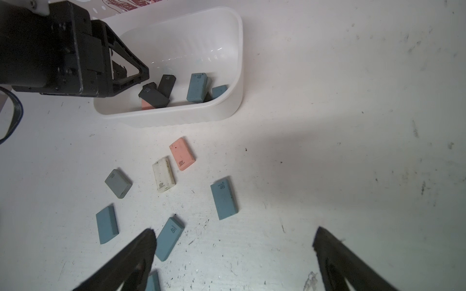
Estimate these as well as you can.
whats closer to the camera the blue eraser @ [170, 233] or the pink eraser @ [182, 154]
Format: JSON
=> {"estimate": "blue eraser"}
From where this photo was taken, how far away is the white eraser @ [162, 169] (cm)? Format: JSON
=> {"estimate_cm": 25.4}
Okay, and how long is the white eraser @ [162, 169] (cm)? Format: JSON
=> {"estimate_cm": 4.7}
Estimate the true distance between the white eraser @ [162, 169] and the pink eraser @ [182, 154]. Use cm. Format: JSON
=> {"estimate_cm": 3.7}
